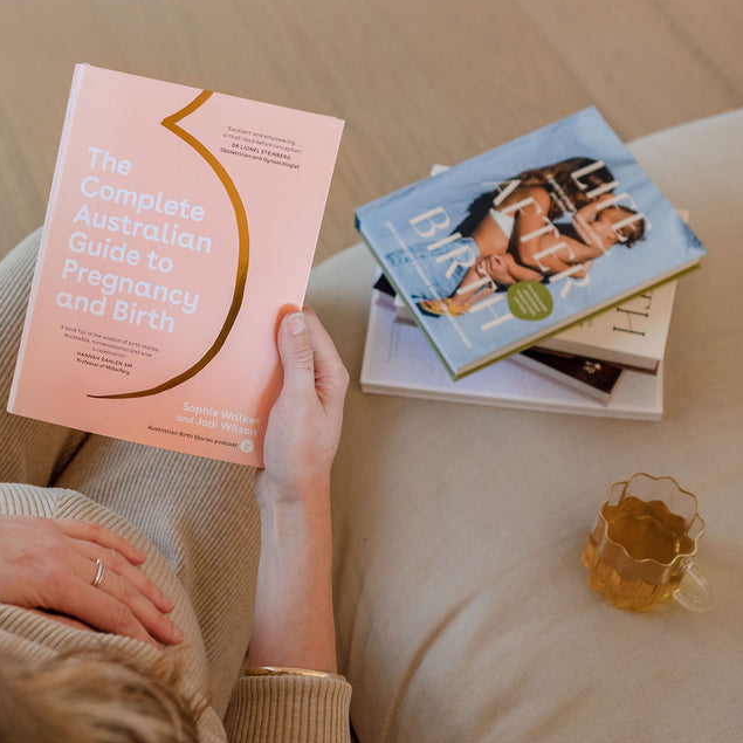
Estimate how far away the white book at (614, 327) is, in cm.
113.1
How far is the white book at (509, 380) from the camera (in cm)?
116.1
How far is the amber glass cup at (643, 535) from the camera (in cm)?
101.4
